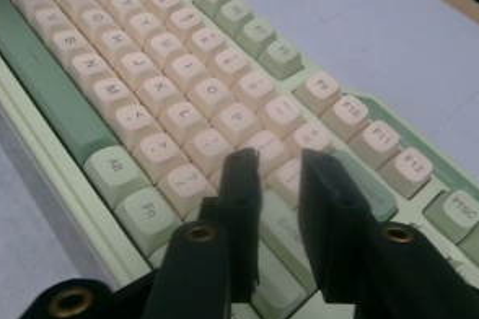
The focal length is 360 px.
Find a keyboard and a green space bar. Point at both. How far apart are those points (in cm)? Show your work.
Keyboard: pixel (144, 78), depth ≈ 16.4 cm
Green space bar: pixel (82, 131), depth ≈ 14.2 cm
Offset across the image ≈ 3.2 cm
Depth offset = 16.4 - 14.2 = 2.2 cm
Total distance = sqrt(offset across the image^2 + depth offset^2) = sqrt(3.2^2 + 2.2^2) = 3.9 cm
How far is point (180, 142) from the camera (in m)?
0.151
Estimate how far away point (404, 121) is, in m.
0.183
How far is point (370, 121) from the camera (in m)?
0.174
